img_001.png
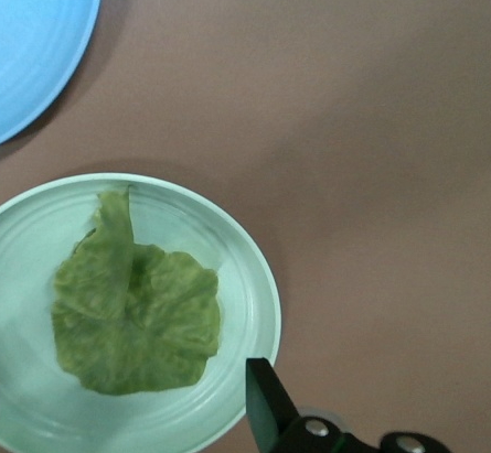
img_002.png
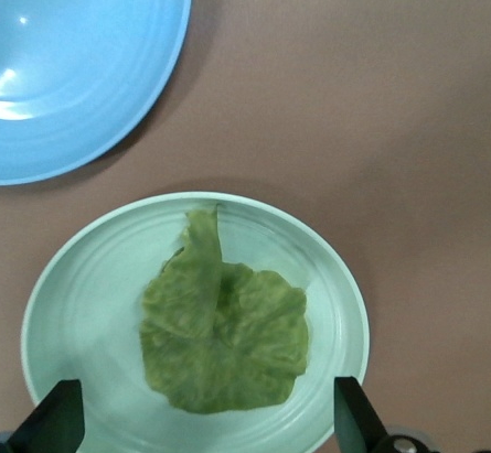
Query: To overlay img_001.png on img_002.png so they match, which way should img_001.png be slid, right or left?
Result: Right.
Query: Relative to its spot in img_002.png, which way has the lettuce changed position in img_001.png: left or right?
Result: Left.
